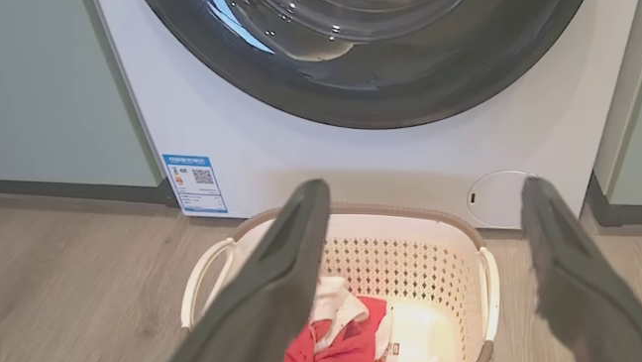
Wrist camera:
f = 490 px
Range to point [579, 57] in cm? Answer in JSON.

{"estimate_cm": 49.6}

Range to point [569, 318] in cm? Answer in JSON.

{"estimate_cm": 7.6}

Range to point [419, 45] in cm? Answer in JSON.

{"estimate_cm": 51.8}

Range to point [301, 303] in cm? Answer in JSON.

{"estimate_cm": 9.1}

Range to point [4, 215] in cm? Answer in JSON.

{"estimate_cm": 96.3}

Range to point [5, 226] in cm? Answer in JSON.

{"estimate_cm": 93.7}

